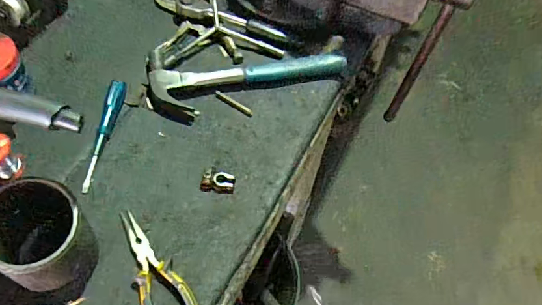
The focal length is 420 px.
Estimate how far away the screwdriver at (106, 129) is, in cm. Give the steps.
Edges: (118, 81), (86, 193)
Actual span across the line of sight: about 18.5 cm
Apparent span = sqrt((118 - 86)^2 + (193 - 81)^2) = 116 px
Depth = focal length * actual span / apparent span = 420 * 18.5 / 116 = 67.0 cm
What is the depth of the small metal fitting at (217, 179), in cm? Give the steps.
Edges: (200, 181), (235, 181)
Actual span across the line of sight: about 5.4 cm
Apparent span = 235 - 200 = 35 px
Depth = focal length * actual span / apparent span = 420 * 5.4 / 35 = 64.8 cm
